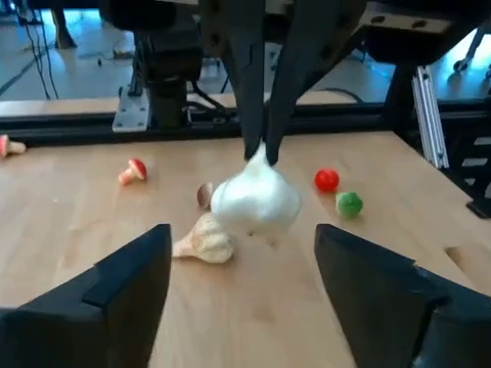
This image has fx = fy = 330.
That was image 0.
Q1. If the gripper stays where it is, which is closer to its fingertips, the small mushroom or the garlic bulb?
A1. The garlic bulb.

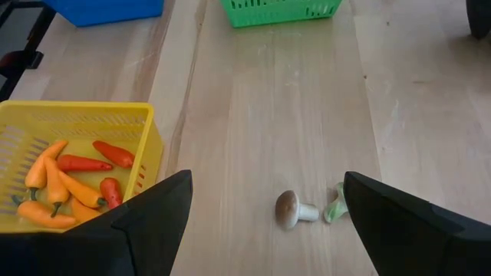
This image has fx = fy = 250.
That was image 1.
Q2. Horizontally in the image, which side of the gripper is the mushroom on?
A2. Right.

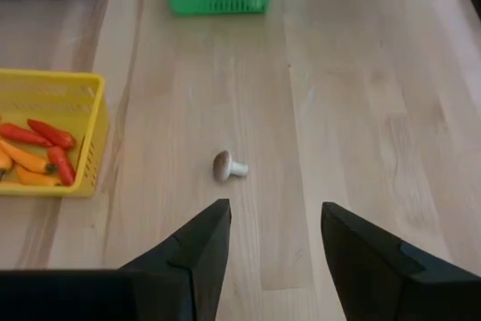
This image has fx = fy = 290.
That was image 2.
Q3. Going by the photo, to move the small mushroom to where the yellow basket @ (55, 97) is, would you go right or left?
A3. Left.

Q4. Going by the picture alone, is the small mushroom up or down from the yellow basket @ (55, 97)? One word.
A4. Down.

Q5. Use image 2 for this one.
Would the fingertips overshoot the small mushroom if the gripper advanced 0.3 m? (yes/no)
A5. Yes.

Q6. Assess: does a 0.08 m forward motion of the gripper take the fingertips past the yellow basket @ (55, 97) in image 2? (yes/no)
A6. No.

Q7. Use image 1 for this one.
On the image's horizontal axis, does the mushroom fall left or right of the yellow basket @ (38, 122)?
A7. Right.

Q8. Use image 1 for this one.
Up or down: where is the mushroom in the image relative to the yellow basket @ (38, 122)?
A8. Down.

